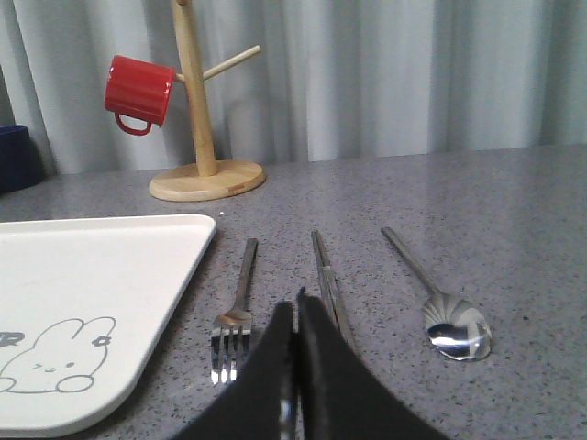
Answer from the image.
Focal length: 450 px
<question>Is the closest approach of the TCP's axis to the slim silver utensil at pixel (326, 279) within 5 cm? Return a boolean.</question>
<answer>False</answer>
<question>How much left-right adjustment before the fingers are lined up with the spoon (centimeters)? A rough figure will do.</question>
<answer>9 cm to the right</answer>
<question>How far apart are the jaw tips and the fork (centimeters)? A rough figure will do.</question>
<answer>Around 16 cm</answer>
<question>teleop check: sideways distance from claw to the white plate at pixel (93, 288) (centimeters)? A rough figure will do.</question>
<answer>16 cm to the left</answer>
<question>Approach-axis distance from fingertips to the spoon, please. In centimeters, please. A rough figure will do.</question>
<answer>Around 13 cm</answer>
